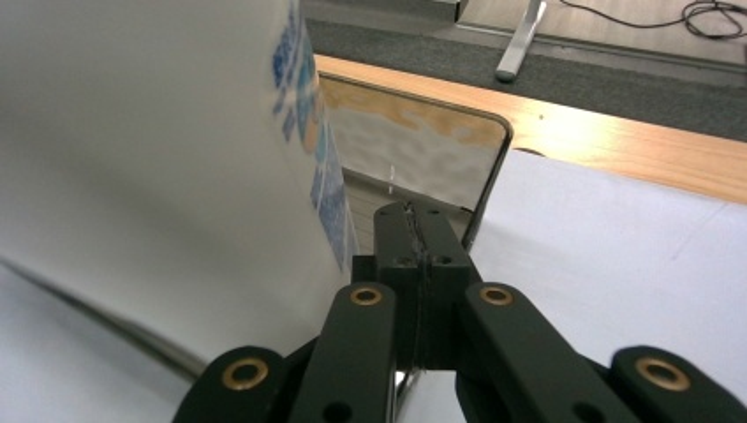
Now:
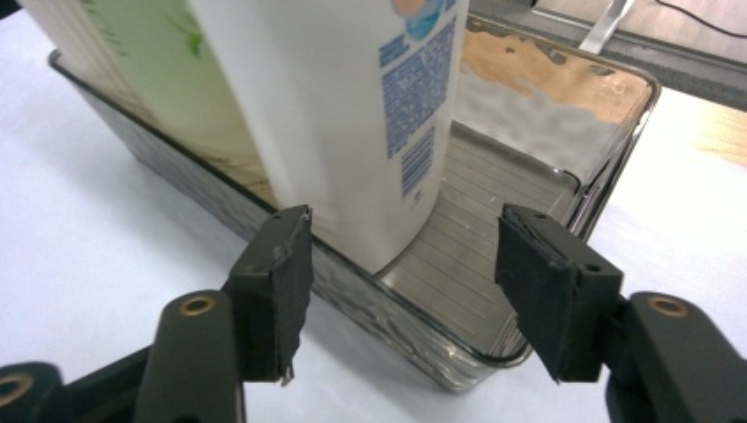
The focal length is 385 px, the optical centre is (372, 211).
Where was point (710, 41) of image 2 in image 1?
[619, 34]
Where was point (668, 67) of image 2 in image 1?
[587, 63]
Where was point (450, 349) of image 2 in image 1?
out of view
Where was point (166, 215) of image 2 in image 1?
[55, 322]
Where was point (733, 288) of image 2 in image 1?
[626, 302]
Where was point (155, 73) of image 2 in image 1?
out of view
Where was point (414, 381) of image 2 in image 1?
out of view
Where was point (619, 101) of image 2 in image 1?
[486, 142]
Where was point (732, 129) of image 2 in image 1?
[615, 137]
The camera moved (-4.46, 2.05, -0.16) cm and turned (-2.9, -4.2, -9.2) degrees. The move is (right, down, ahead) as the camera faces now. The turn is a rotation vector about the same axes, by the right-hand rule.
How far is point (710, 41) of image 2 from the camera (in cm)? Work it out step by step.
In image 1: (619, 34)
Lens distortion: small
Corrected for the turn = (619, 34) rotated by (2.9, 4.2, 9.2) degrees = (697, 47)
Disparity in x = 697 − 710 = -13 px
Pixels from centre = 697 − 372 = 325 px
Depth = (focal length × move right − pixels from centre × move ahead) / disparity = (385 × (-4.46) − 325 × (-0.16)) / (-13) = (-1717.1 − (-52)) / (-13) = -1665.1 / (-13) = 128.1 cm
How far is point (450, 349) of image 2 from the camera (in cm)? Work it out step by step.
In image 1: out of view, so can't triangulate
Depth ≈ 11.9 cm
